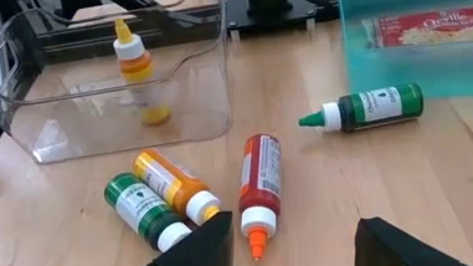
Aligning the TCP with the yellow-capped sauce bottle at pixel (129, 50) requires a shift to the left.
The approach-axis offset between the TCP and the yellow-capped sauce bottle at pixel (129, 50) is 34 centimeters.
